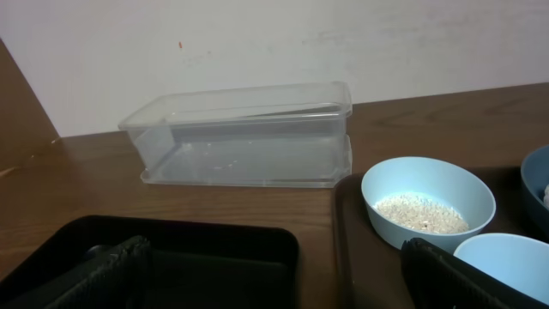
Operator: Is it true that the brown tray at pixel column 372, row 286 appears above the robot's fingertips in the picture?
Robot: No
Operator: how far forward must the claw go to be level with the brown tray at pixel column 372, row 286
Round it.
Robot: 4 inches
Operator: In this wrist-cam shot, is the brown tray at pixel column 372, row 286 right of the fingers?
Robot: Yes
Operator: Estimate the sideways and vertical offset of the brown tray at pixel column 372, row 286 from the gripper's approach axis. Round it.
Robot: 3 inches right and 6 inches down
